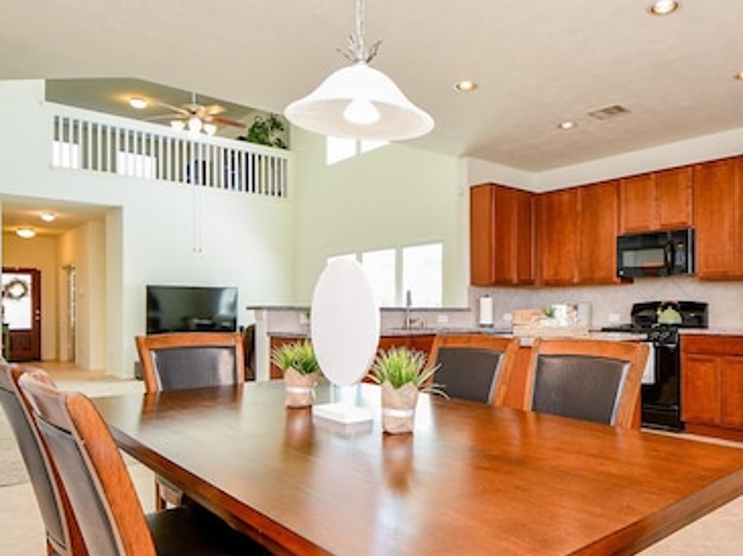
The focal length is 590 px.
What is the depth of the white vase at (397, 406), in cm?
149.3
